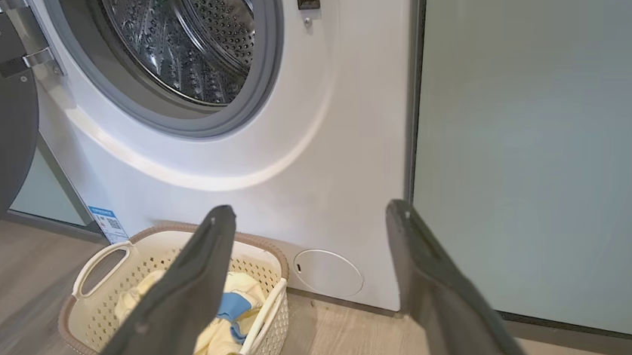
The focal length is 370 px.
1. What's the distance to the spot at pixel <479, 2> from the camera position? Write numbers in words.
Thirty centimetres.
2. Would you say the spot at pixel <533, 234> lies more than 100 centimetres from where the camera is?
No.
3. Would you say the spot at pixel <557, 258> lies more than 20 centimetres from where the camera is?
Yes.
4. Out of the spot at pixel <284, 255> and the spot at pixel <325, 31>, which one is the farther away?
The spot at pixel <284, 255>.
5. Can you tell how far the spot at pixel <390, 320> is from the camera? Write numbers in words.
Sixty-one centimetres.
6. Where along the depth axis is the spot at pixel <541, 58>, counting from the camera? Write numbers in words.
Thirty-one centimetres.
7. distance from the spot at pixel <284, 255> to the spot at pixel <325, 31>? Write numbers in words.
Thirty-six centimetres.
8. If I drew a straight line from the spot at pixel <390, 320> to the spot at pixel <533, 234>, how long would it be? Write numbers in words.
Twenty-eight centimetres.
